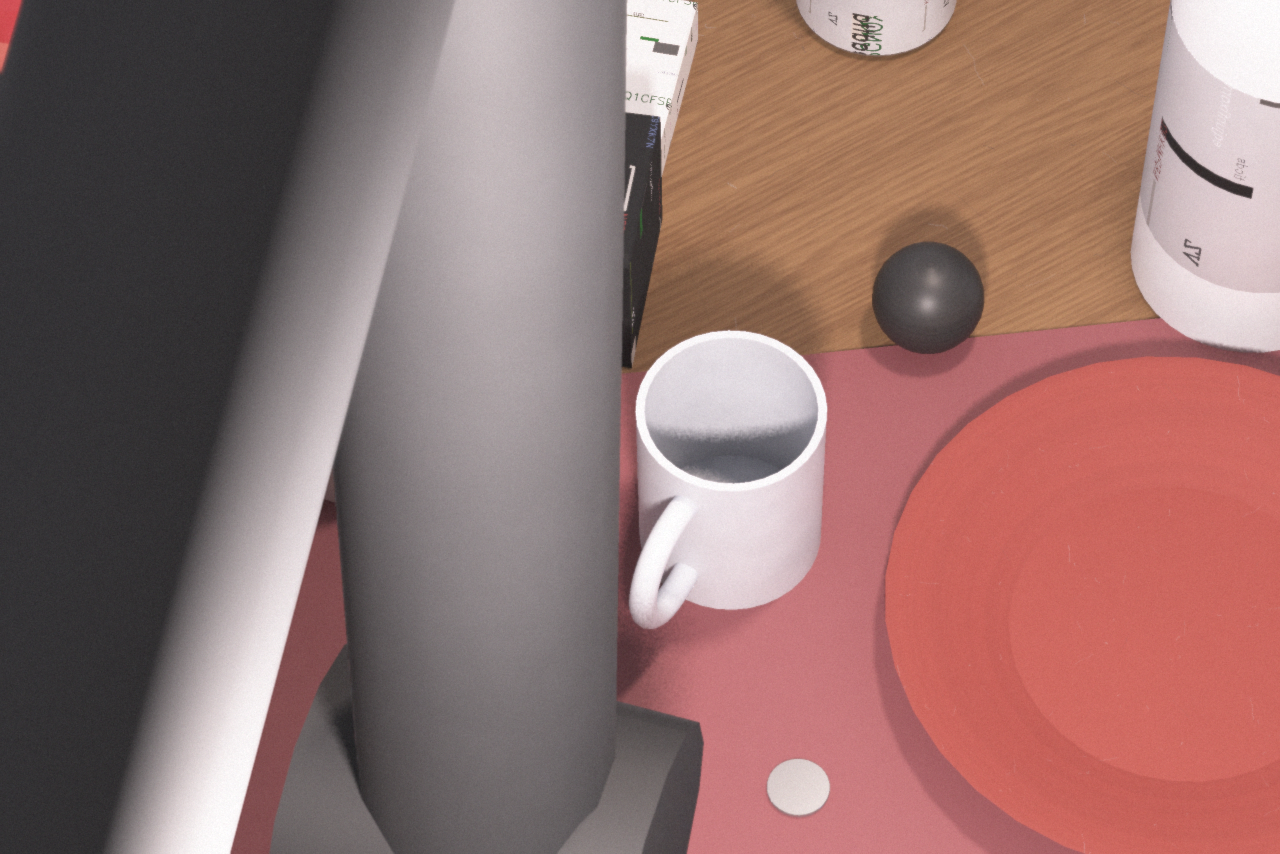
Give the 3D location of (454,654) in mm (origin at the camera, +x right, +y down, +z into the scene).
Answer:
(-50, 61, 1021)

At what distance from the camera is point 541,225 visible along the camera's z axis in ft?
2.919

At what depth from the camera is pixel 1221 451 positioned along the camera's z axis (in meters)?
1.413

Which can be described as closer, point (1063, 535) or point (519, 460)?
point (519, 460)

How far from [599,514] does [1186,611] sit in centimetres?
43.8

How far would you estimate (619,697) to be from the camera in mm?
1371

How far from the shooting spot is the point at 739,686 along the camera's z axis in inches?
54.05

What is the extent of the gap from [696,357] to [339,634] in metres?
0.167

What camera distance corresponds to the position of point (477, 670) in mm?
1026

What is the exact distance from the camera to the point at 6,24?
1154 mm

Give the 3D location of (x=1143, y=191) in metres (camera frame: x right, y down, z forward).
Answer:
(0.191, -0.089, 1.430)

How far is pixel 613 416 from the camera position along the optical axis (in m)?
0.985

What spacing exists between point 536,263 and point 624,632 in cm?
49.9

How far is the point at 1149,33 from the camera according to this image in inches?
60.46

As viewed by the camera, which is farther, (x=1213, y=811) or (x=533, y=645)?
(x=1213, y=811)

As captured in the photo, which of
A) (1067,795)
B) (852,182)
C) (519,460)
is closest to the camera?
(519,460)

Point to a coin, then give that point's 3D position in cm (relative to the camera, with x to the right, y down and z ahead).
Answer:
(798, 788), at (5.7, 12.9, 134.8)

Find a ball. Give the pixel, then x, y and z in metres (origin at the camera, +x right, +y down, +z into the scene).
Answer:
(928,297), at (0.108, -0.049, 1.417)

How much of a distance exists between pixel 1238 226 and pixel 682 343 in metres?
0.210
